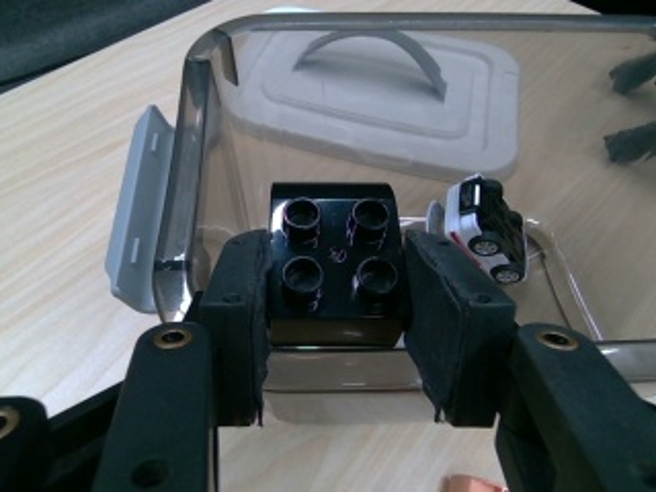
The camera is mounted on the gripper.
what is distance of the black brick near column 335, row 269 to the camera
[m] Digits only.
0.10
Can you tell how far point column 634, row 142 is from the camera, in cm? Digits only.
25
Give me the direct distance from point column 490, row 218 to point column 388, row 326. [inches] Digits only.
6
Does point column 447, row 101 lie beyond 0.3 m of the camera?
No
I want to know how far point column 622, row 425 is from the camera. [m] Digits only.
0.05
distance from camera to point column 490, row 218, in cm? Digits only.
24
